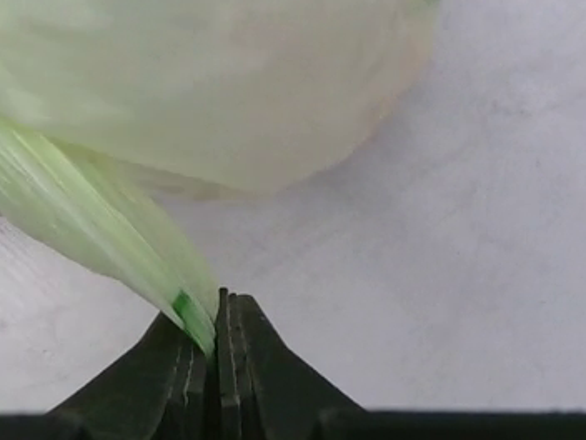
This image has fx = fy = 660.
Between point <345, 257> and point <343, 377>, what's the distance (millimetres)? Answer in JSON.
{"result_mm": 60}

what is distance of point <470, 80> to the camera
(in millimetres) Answer in JSON.
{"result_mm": 325}

What's the depth of point <407, 182> in this frame (millimetres)? Answer in JSON.
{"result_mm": 325}

Length of the straight line joining point <437, 35> and point <536, 52> (millimetres)? Answer in JSON.
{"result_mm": 50}

How far does point <230, 252> lie from the point of view of this shot (millimetres)? Answer in JSON.
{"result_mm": 314}

How far is point <345, 257> from me, looking through this camera (millimetres)? Answer in JSON.
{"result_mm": 324}

